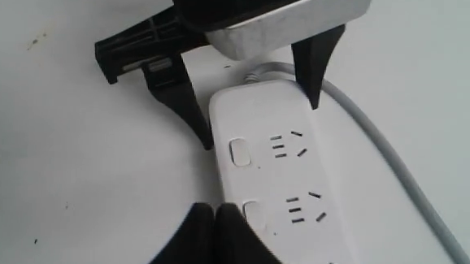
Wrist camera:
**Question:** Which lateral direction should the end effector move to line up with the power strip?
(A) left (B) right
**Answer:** B

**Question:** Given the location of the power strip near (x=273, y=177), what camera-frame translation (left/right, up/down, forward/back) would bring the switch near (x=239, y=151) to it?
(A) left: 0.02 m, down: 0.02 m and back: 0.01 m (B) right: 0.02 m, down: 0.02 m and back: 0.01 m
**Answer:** B

